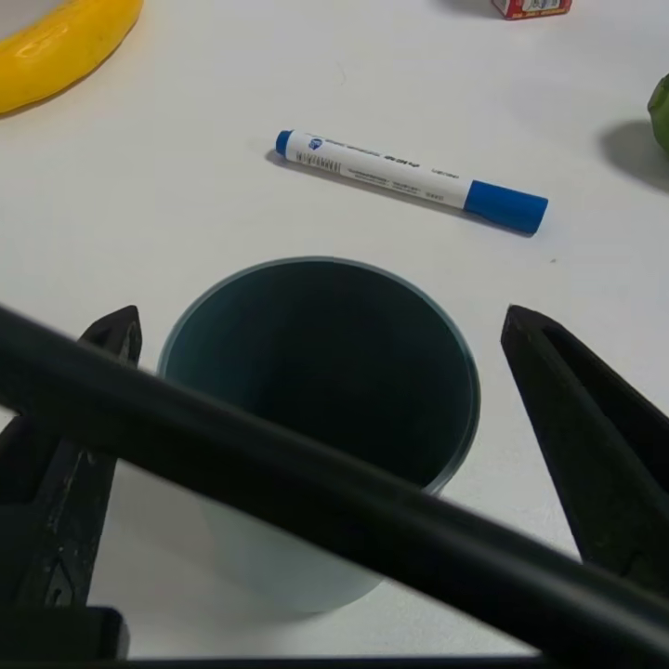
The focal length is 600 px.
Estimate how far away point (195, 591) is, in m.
0.207
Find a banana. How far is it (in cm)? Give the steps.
Position in the image: (24, 60)
Endpoints: (8, 36), (34, 103)
Size in the image = √((34 − 8)² + (103 − 36)²) = 72 px
True size ≈ 4.0 cm
Distance = focal length × true size ÷ size in the image = 600 × 4.0 ÷ 72 = 33.3 cm
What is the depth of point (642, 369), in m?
0.252
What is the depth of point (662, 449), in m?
0.085
